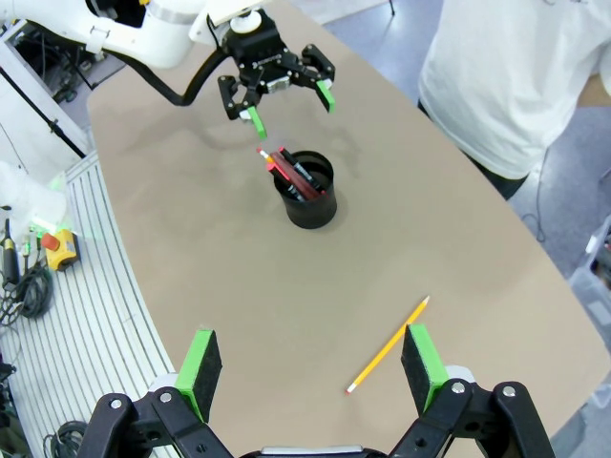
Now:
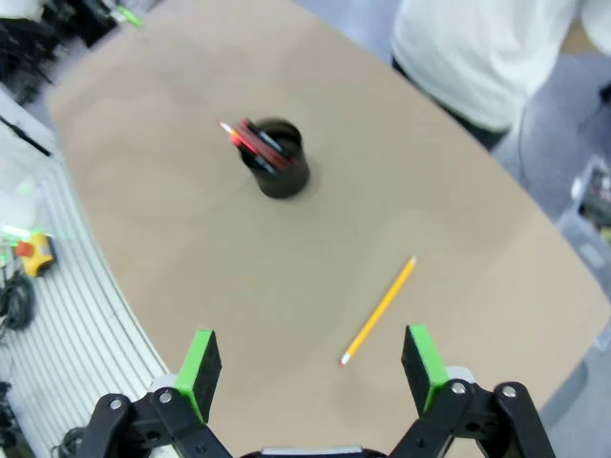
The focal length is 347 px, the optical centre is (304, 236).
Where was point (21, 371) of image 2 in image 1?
[27, 358]
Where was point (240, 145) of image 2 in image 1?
[274, 172]
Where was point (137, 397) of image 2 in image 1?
[139, 396]
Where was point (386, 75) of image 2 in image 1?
[417, 121]
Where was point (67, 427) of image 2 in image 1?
[64, 419]
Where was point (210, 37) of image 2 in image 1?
hidden
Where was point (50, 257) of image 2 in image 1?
[73, 253]
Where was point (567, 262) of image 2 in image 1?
[572, 313]
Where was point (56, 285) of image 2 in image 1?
[76, 282]
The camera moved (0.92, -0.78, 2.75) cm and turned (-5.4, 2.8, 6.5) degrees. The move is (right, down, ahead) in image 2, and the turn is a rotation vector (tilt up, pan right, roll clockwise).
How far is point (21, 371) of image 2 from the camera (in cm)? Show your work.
In image 1: (27, 358)
Lens distortion: too large to triangulate
Depth ~ 62.7 cm
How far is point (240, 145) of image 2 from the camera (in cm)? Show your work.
In image 1: (274, 172)
Lens distortion: small
With the camera's turn undone = (274, 172) rotated by (5.4, -2.8, -6.5) degrees = (247, 142)
Parallax in x = 247 - 240 = 7 px, too small to triangulate
Depth ~ 43.6 cm
